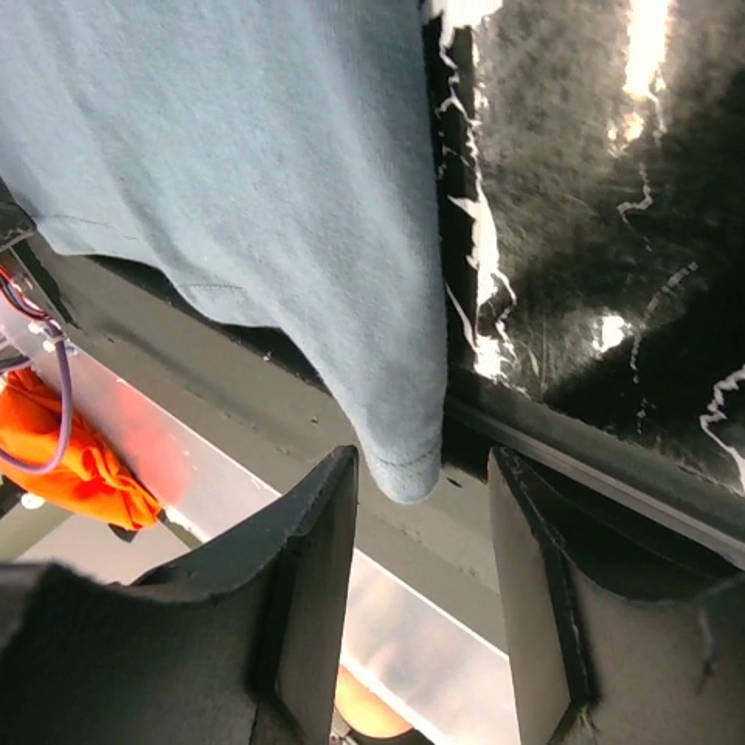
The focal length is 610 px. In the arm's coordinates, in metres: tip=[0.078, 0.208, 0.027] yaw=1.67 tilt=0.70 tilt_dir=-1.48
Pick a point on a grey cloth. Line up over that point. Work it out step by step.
Grey cloth: at (233, 146)
Where the gripper would land: (441, 438)
Error right in the image ≈ -0.062 m
Error up in the image ≈ 0.056 m
Image right, in the arm's axes = (cos(yaw), sin(yaw)) = (cos(1.67), sin(1.67)) = (-0.099, 0.995)
Image up, in the arm's axes = (-sin(yaw), cos(yaw)) = (-0.995, -0.099)
Move = error right × image right + error up × image up = -0.062 × (-0.099, 0.995) + 0.056 × (-0.995, -0.099) = (-0.050, -0.067) m
Target = tip + move = (0.078, 0.208) + (-0.050, -0.067) = (0.028, 0.141) m
Distance to move = √((-0.050)² + (-0.067)²) = 0.084 m
Lined up to begin with (within 0.02 m)? 0.084 ≥ 0.02, so no
